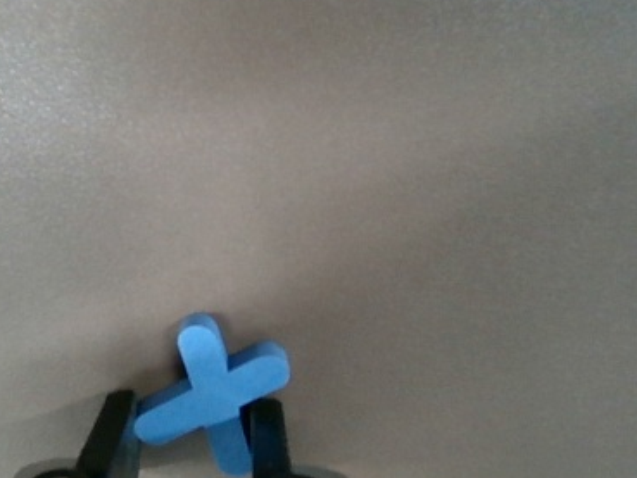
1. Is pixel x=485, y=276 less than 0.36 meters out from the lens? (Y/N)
Y
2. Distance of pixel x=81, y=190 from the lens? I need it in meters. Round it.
approx. 0.14 meters
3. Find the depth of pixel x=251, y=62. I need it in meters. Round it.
approx. 0.14 meters
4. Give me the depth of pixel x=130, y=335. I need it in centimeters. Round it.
approx. 15 centimeters
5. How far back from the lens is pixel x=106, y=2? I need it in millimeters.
approx. 131 millimeters
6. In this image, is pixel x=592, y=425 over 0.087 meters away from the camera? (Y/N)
Y
